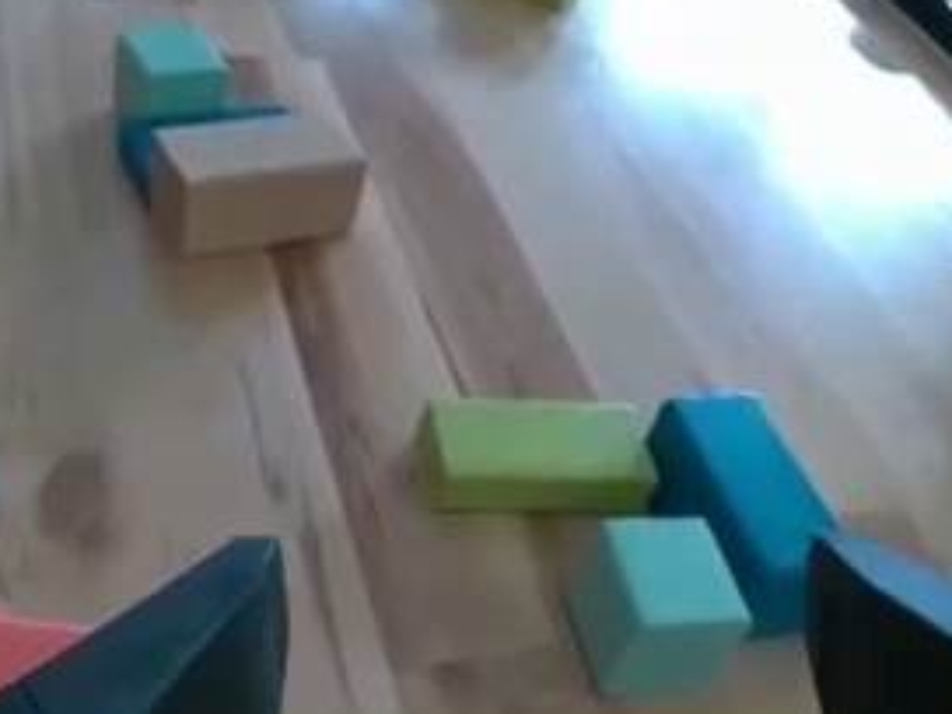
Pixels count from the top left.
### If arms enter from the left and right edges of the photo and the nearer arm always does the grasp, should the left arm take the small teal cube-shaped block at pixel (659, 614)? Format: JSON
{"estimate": "no"}

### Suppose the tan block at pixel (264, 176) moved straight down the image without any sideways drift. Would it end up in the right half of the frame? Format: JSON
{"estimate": "no"}

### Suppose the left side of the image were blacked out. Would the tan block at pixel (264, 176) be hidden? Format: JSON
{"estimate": "yes"}

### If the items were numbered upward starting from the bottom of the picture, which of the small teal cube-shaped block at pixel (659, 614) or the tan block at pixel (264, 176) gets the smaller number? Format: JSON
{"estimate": "the small teal cube-shaped block"}

